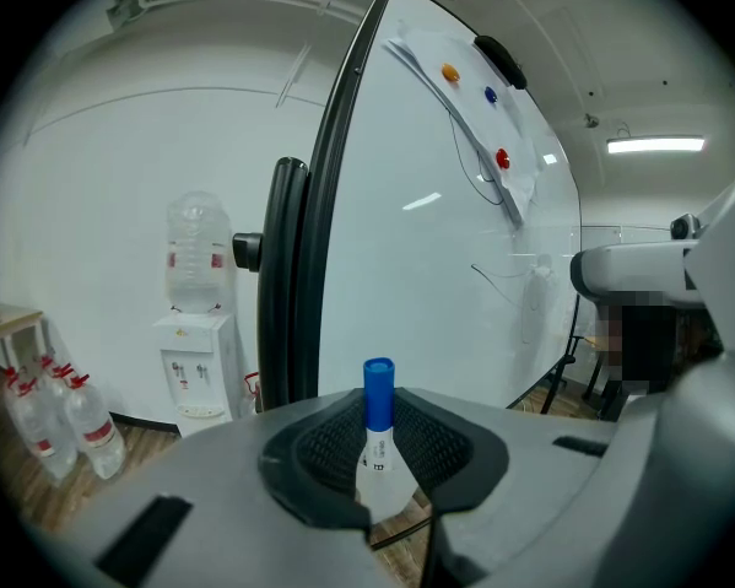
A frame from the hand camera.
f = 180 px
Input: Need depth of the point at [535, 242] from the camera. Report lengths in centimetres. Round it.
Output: 26 cm
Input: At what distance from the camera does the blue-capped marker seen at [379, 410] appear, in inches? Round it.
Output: 4 in
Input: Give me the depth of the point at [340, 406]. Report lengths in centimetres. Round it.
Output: 8 cm
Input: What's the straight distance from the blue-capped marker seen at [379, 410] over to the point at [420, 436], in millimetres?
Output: 29 mm
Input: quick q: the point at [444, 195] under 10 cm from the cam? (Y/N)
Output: N
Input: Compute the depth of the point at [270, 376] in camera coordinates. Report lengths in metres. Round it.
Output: 0.11 m
